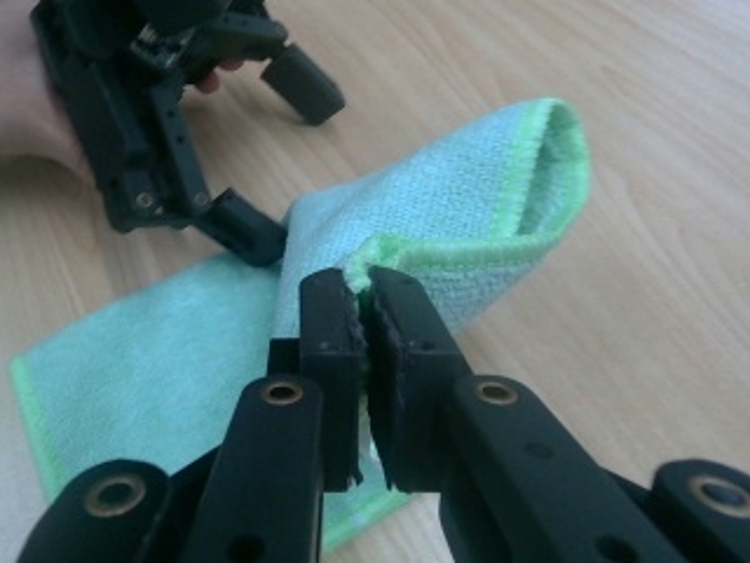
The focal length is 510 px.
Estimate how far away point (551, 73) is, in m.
0.285
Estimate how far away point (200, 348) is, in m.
0.207
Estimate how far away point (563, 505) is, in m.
0.051
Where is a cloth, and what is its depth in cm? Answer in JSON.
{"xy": [130, 381], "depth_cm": 20.1}
